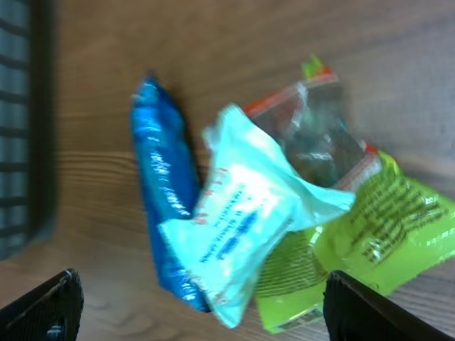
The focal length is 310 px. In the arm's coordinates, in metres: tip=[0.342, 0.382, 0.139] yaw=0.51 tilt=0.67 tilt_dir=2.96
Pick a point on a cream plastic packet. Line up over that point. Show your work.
Cream plastic packet: at (258, 203)
Spot straight below the gripper: (283, 235)
Offset right in the picture ≈ -0.011 m
Offset up in the picture ≈ 0.017 m
Picture right, in the arm's axes = (cos(yaw), sin(yaw)) = (cos(0.51), sin(0.51)) = (0.873, 0.488)
Picture up, in the arm's axes = (-sin(yaw), cos(yaw)) = (-0.488, 0.873)
Move = offset right * picture right + offset up * picture up = -0.011 * (0.873, 0.488) + 0.017 * (-0.488, 0.873) = (-0.018, 0.009) m
New position = tip + move = (0.342, 0.382) + (-0.018, 0.009) = (0.324, 0.391) m
Distance to move = sqrt((-0.018)^2 + 0.009^2) = 0.02012 m
Lined up before moving (within 0.02 m)? 0.02012 >= 0.02, so no
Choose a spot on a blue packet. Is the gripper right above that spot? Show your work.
Blue packet: at (167, 167)
Spot straight below the gripper: (283, 235)
Offset right in the picture ≈ -0.104 m
Offset up in the picture ≈ 0.035 m
Picture right, in the arm's axes = (cos(yaw), sin(yaw)) = (cos(0.51), sin(0.51)) = (0.873, 0.488)
Picture up, in the arm's axes = (-sin(yaw), cos(yaw)) = (-0.488, 0.873)
Move = offset right * picture right + offset up * picture up = -0.104 * (0.873, 0.488) + 0.035 * (-0.488, 0.873) = (-0.108, -0.020) m
New position = tip + move = (0.342, 0.382) + (-0.108, -0.020) = (0.234, 0.362) m
Distance to move = sqrt((-0.108)^2 + (-0.020)^2) = 0.110 m
Lined up (within 0.02 m)? 0.110 >= 0.02, so no
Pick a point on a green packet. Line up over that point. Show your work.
Green packet: at (407, 229)
Spot straight below the gripper: (283, 235)
Offset right in the picture ≈ 0.058 m
Offset up in the picture ≈ 0.001 m
Picture right, in the arm's axes = (cos(yaw), sin(yaw)) = (cos(0.51), sin(0.51)) = (0.873, 0.488)
Picture up, in the arm's axes = (-sin(yaw), cos(yaw)) = (-0.488, 0.873)
Move = offset right * picture right + offset up * picture up = 0.058 * (0.873, 0.488) + 0.001 * (-0.488, 0.873) = (0.050, 0.029) m
New position = tip + move = (0.342, 0.382) + (0.050, 0.029) = (0.392, 0.411) m
Distance to move = sqrt(0.050^2 + 0.029^2) = 0.058 m
Lined up before moving (within 0.02 m)? 0.058 >= 0.02, so no
